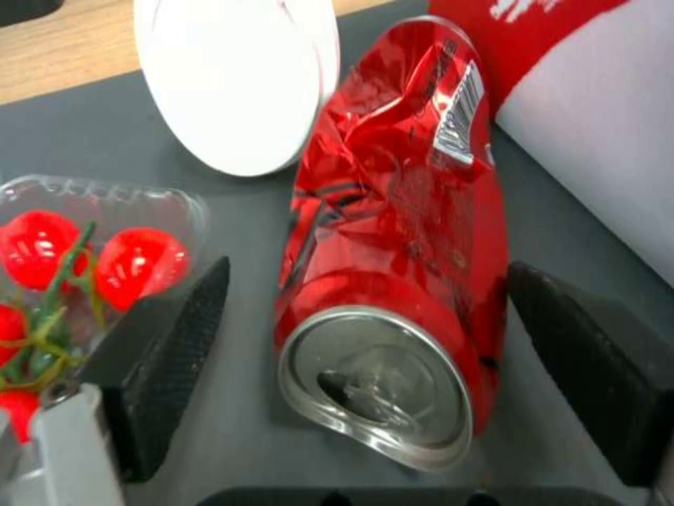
How much distance separates the camera from the spot at column 522, row 417? In millimetres, please.
113
What's the depth of the spot at column 626, row 237 in this frame? In millimetres, please.
134
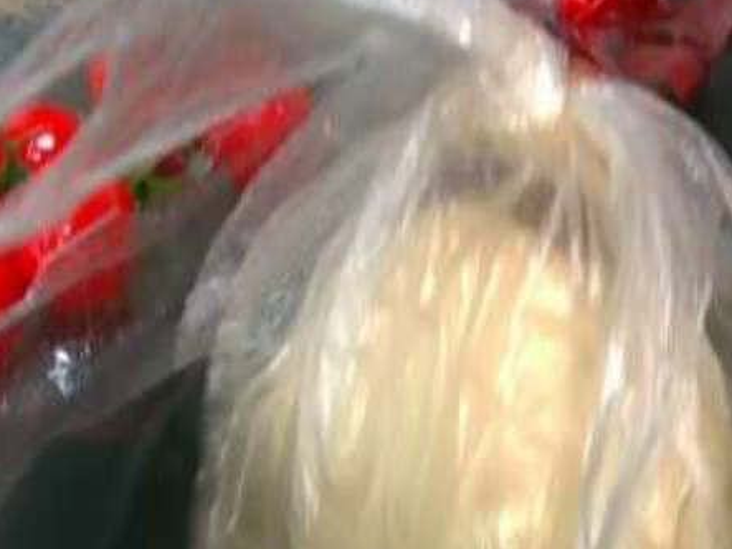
How much distance separates the camera from the spot at column 80, row 389? In millimetres, please.
189
What's the depth of the spot at column 20, row 369 in this frame? In millimetres, please.
192
